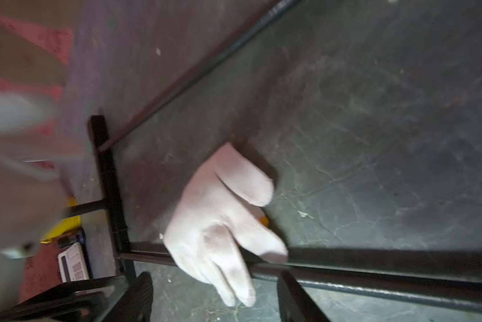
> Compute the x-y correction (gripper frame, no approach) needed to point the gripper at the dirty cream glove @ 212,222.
Left 0.3 cm; down 4.9 cm.
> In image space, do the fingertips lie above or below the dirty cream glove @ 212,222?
Below.
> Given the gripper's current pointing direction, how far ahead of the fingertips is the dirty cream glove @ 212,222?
9.7 cm.
